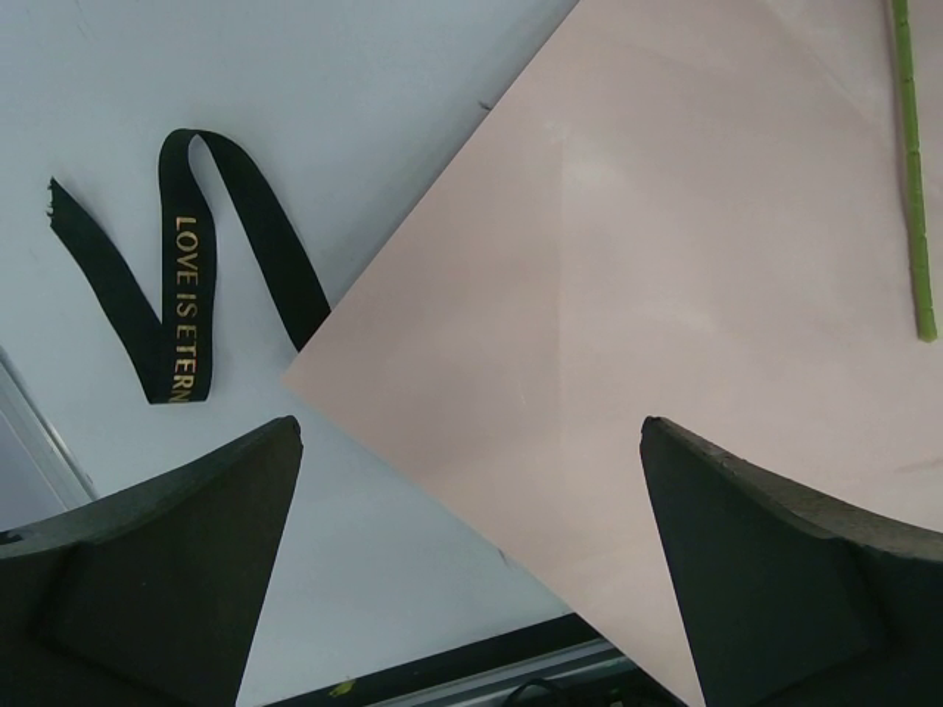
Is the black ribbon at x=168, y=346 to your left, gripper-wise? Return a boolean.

True

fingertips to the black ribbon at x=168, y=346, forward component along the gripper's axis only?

10.4 cm

